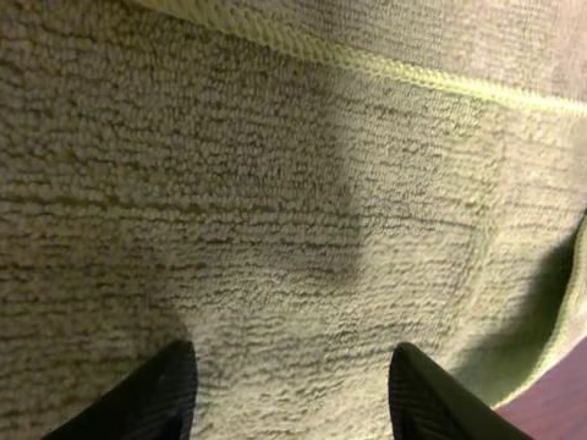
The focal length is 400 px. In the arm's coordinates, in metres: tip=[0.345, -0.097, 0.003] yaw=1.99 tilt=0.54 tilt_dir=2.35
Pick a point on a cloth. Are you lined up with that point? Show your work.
Cloth: pixel (173, 181)
Going straight down, the gripper lands at: (259, 332)
Gap right in the image ≈ -0.020 m
Gap up in the image ≈ 0.043 m
Image right, in the arm's axes = (cos(yaw), sin(yaw)) = (cos(1.99), sin(1.99)) = (-0.407, 0.913)
Image up, in the arm's axes = (-sin(yaw), cos(yaw)) = (-0.913, -0.407)
Move = gap right × image right + gap up × image up = -0.020 × (-0.407, 0.913) + 0.043 × (-0.913, -0.407) = (-0.031, -0.036) m
Goal = tip + move = (0.345, -0.097) + (-0.031, -0.036) = (0.314, -0.133) m
Distance to move = √((-0.031)² + (-0.036)²) = 0.048 m
Lined up (within 0.02 m)? 0.048 ≥ 0.02, so no
